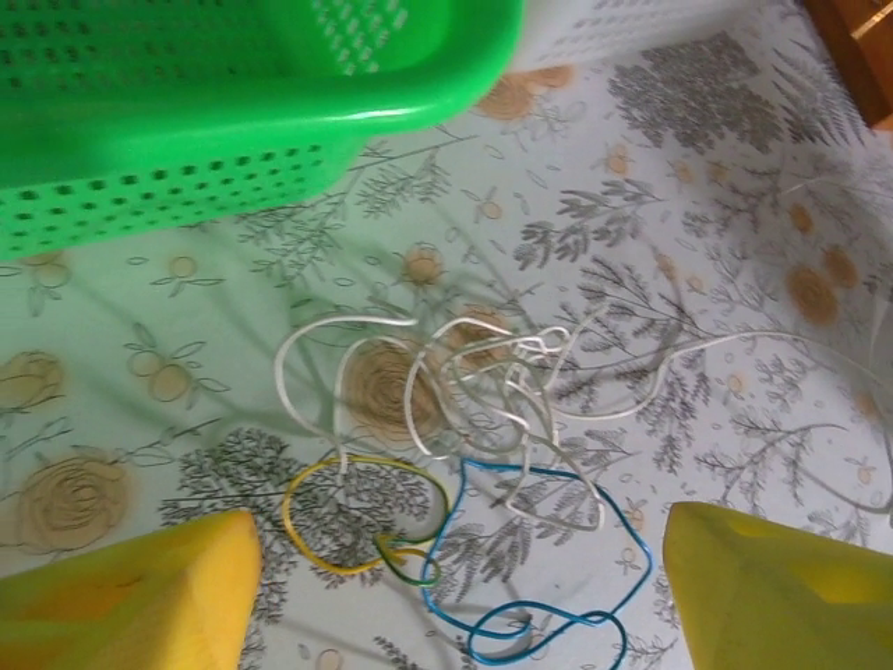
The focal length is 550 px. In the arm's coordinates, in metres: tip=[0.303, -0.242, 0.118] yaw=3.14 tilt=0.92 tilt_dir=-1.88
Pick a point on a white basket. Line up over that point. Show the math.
White basket: at (565, 31)
Where the gripper would land: (350, 554)
Offset right in the image ≈ 0.073 m
Offset up in the image ≈ 0.217 m
Image right, in the arm's axes = (cos(yaw), sin(yaw)) = (cos(3.14), sin(3.14)) = (-1.000, 0.002)
Image up, in the arm's axes = (-sin(yaw), cos(yaw)) = (-0.002, -1.000)
Move = offset right × image right + offset up × image up = 0.073 × (-1.000, 0.002) + 0.217 × (-0.002, -1.000) = (-0.073, -0.217) m
New position = tip + move = (0.303, -0.242) + (-0.073, -0.217) = (0.230, -0.459) m
Length of the move = √((-0.073)² + (-0.217)²) = 0.229 m
Lined up to begin with (within 0.02 m)? 0.229 ≥ 0.02, so no
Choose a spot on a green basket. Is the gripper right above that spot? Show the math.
Green basket: at (154, 112)
Where the gripper would land: (350, 554)
Offset right in the image ≈ -0.062 m
Offset up in the image ≈ 0.075 m
Image right, in the arm's axes = (cos(yaw), sin(yaw)) = (cos(3.14), sin(3.14)) = (-1.000, 0.002)
Image up, in the arm's axes = (-sin(yaw), cos(yaw)) = (-0.002, -1.000)
Move = offset right × image right + offset up × image up = -0.062 × (-1.000, 0.002) + 0.075 × (-0.002, -1.000) = (0.062, -0.075) m
New position = tip + move = (0.303, -0.242) + (0.062, -0.075) = (0.365, -0.317) m
Length of the move = √(0.062² + (-0.075)²) = 0.097 m
Lined up (within 0.02 m)? 0.097 ≥ 0.02, so no
